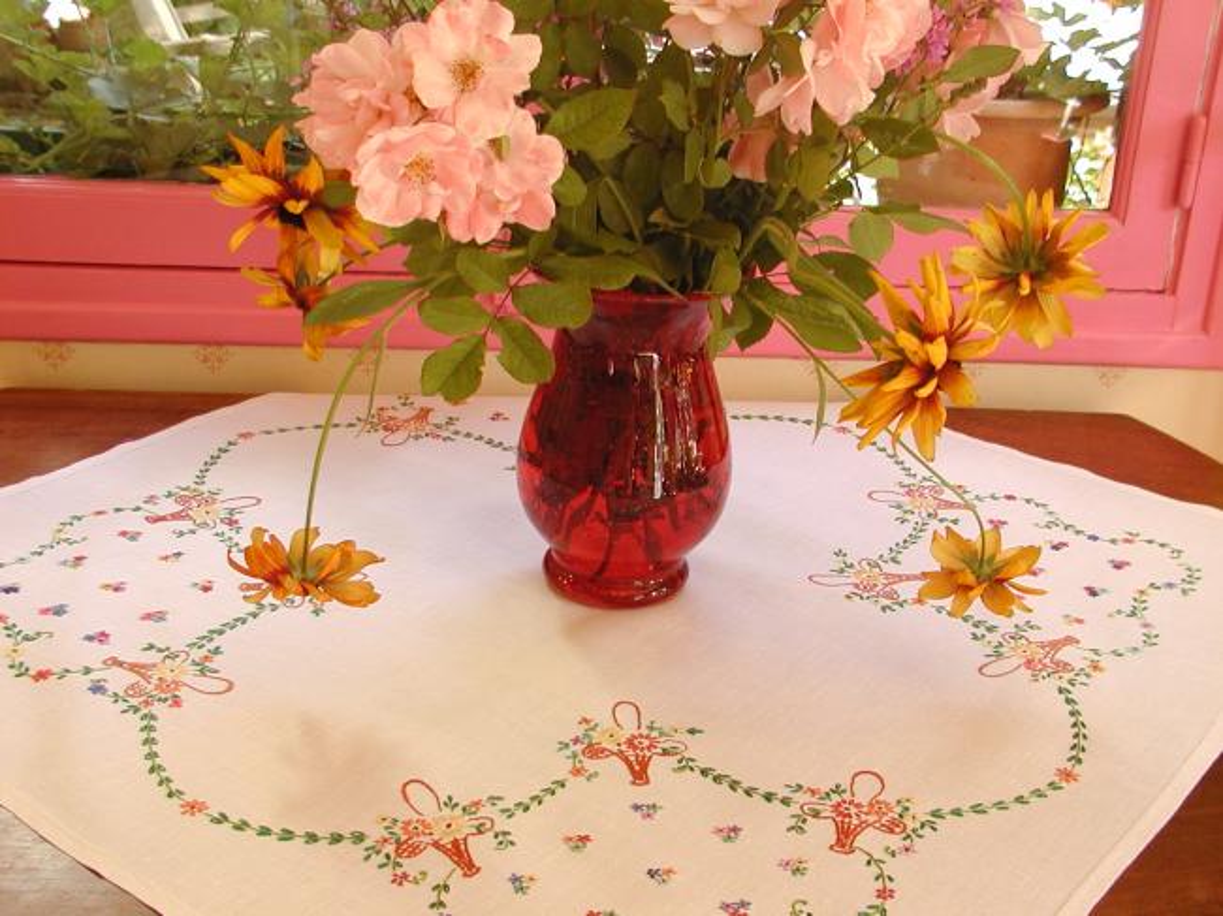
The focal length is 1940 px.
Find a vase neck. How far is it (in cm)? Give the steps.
Pixel: (644, 322)
Endpoints: (569, 331), (708, 322)
Size in pixels = sqrt((708 - 569)^2 + (331 - 322)^2) = 139 px
Real size ≈ 8.9 cm
Depth = focal length * real size / size in pixels = 1940 * 8.9 / 139 = 124.2 cm
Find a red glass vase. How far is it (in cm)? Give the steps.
Pixel: (627, 450)
Endpoints: (604, 604), (646, 296)
Size in pixels = sqrt((646 - 604)^2 + (604 - 296)^2) = 311 px
Real size ≈ 20.2 cm
Depth = focal length * real size / size in pixels = 1940 * 20.2 / 311 = 126.0 cm
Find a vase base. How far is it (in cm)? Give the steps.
Pixel: (614, 587)
Endpoints: (548, 580), (682, 587)
Size in pixels = sqrt((682 - 548)^2 + (587 - 580)^2) = 134 px
Real size ≈ 9.1 cm
Depth = focal length * real size / size in pixels = 1940 * 9.1 / 134 = 131.7 cm
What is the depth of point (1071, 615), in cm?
133.1
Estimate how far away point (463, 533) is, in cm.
142.9
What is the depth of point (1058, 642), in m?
1.292
